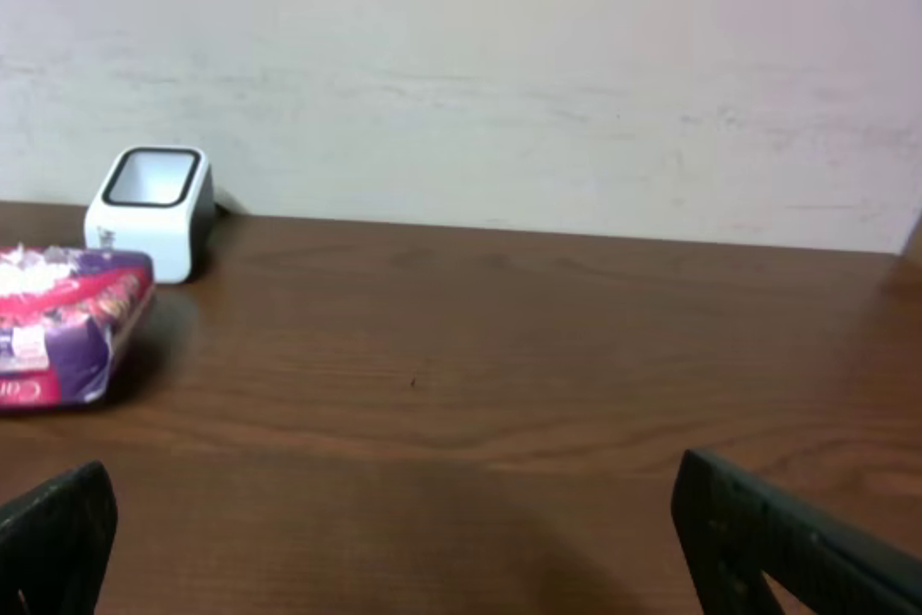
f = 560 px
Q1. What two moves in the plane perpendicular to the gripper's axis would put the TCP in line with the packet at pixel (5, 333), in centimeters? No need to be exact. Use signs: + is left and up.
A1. (+20, -6)

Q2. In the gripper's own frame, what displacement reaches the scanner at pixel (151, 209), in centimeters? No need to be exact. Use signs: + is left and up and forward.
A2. (+19, -4, +37)

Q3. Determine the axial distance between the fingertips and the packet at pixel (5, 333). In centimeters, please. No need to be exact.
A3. 18

